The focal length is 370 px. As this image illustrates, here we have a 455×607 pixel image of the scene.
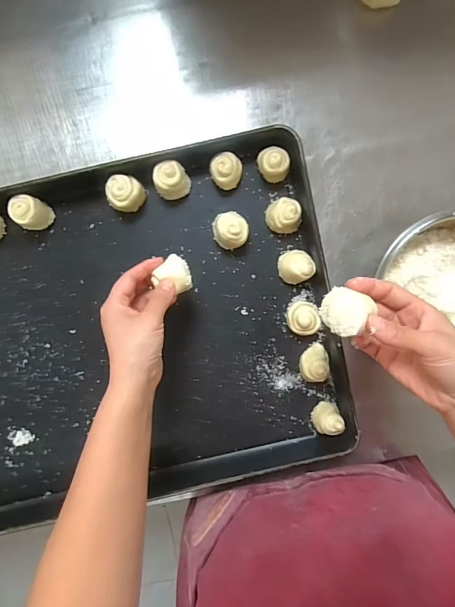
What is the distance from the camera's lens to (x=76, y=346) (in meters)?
0.48

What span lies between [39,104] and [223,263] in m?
0.29

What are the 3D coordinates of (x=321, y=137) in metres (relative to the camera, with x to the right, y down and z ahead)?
(0.116, -0.204, 0.458)

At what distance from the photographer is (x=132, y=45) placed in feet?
1.47

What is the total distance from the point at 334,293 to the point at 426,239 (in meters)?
0.20

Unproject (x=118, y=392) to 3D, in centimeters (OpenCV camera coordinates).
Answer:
(-9.7, 7.9, 33.0)

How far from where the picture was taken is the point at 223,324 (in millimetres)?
482

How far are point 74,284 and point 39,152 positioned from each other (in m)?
0.17

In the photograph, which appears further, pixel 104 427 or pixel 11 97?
pixel 11 97

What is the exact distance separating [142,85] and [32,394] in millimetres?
415

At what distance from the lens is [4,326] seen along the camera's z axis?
476mm

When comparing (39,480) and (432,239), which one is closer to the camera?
(432,239)

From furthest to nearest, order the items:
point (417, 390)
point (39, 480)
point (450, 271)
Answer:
1. point (39, 480)
2. point (450, 271)
3. point (417, 390)

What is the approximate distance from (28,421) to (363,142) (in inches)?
21.99

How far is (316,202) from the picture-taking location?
469 mm

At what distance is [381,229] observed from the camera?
1.555 ft

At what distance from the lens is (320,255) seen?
433 millimetres

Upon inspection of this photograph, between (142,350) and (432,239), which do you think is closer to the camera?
(142,350)

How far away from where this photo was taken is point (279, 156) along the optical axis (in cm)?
42.6

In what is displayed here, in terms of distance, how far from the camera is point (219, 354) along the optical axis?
1.593 ft

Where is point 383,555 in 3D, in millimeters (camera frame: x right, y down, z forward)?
(120, 193, 285)

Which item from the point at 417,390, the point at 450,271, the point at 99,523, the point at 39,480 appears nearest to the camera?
the point at 99,523

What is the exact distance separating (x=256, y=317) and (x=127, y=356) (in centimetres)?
19.3
